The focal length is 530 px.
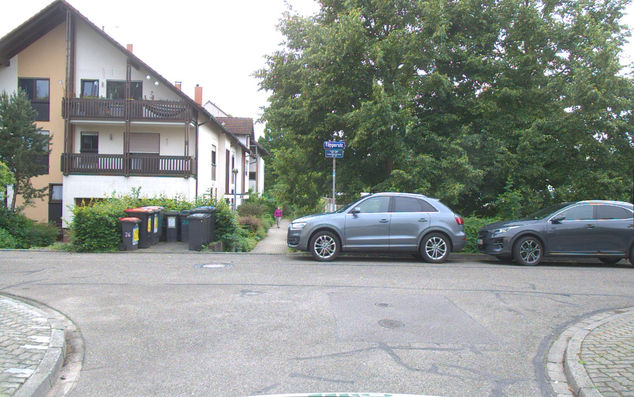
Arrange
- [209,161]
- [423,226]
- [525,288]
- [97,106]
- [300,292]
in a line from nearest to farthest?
[300,292]
[525,288]
[423,226]
[97,106]
[209,161]

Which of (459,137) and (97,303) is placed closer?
(97,303)

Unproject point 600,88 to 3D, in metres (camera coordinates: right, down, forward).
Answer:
(8.31, -3.04, 15.94)

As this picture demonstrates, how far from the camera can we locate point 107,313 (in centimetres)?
697

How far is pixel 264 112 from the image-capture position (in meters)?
18.4

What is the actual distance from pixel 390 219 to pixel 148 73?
21.8 m

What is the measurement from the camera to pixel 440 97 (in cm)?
1647

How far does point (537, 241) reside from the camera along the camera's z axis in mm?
12244

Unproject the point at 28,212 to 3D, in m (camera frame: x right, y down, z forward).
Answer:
(-16.15, 0.90, 29.34)

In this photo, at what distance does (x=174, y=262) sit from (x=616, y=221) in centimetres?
1008

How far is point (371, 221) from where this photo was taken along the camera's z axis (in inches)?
488

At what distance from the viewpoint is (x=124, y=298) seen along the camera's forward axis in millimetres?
7957

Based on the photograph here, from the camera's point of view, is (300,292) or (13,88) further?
(13,88)

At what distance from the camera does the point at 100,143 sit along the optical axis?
29526 millimetres

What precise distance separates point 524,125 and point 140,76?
21.1m

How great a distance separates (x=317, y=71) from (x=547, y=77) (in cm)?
788

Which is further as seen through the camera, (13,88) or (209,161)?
(209,161)

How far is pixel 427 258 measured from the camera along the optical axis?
12.5 meters

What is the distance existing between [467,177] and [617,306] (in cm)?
802

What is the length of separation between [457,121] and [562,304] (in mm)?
12777

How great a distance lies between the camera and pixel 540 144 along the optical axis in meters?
16.9

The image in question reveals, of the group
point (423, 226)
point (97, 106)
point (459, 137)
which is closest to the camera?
point (423, 226)

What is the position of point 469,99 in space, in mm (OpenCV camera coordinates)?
(4708, -2936, 17094)
